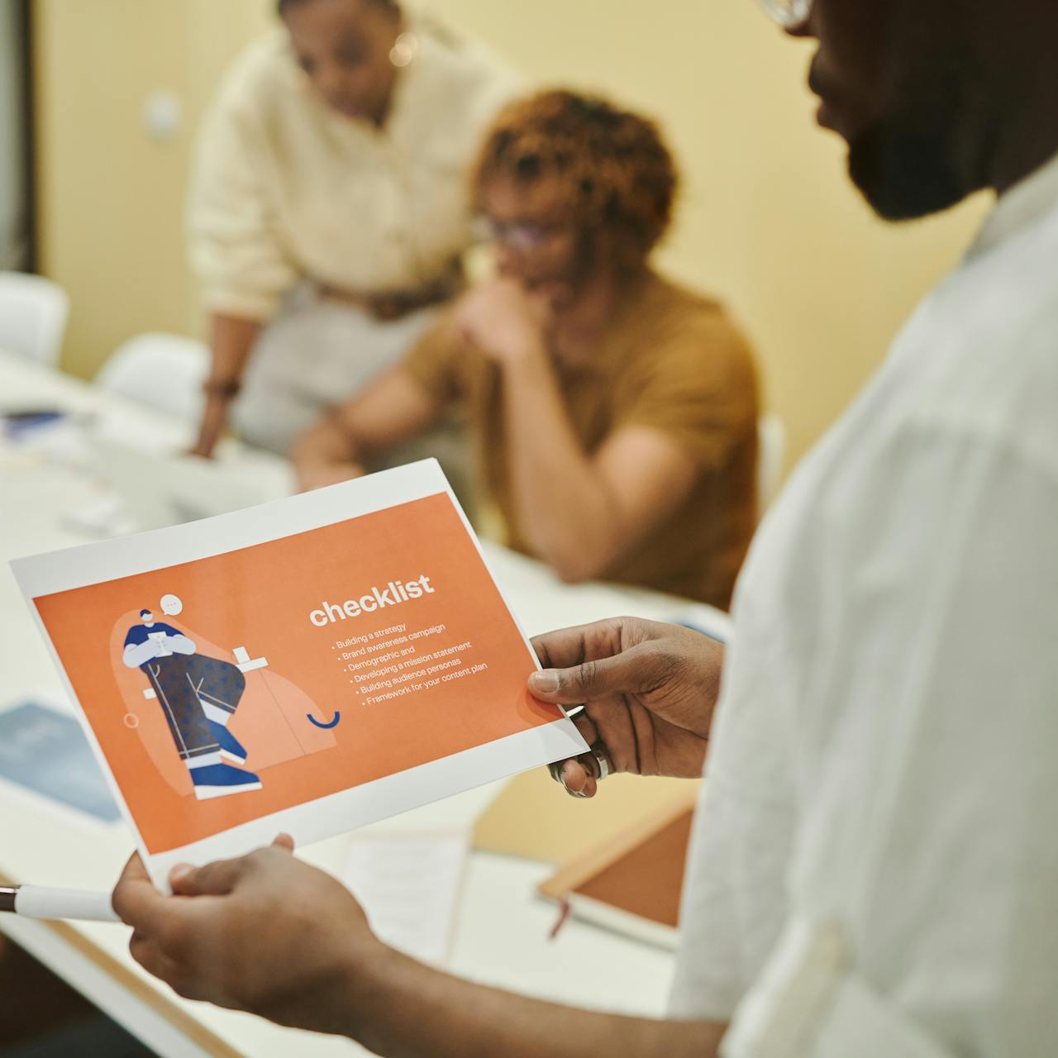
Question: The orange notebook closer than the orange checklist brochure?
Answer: no

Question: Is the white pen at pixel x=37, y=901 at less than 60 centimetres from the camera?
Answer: no

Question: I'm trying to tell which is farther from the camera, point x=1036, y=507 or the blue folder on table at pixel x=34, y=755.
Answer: the blue folder on table at pixel x=34, y=755

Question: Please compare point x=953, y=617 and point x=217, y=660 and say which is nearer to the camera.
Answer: point x=953, y=617

